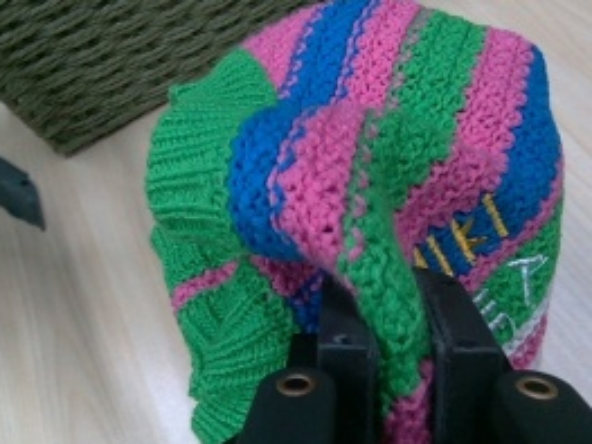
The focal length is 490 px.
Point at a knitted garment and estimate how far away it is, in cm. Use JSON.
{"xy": [354, 161], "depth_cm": 8.6}
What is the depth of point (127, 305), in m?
0.273
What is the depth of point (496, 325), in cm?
11.8
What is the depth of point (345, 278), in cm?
8.3
